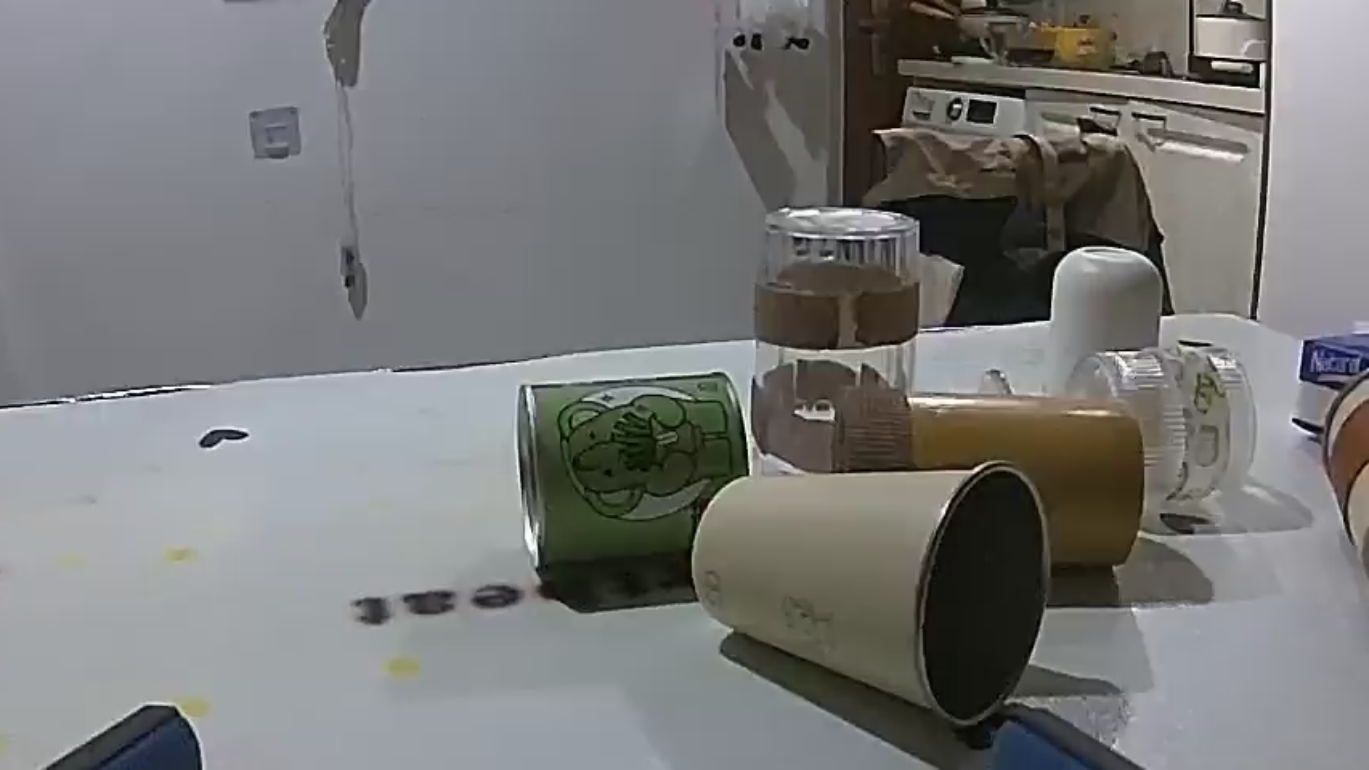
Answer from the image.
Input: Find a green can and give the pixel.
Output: <636, 466>
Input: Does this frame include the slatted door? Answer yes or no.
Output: No.
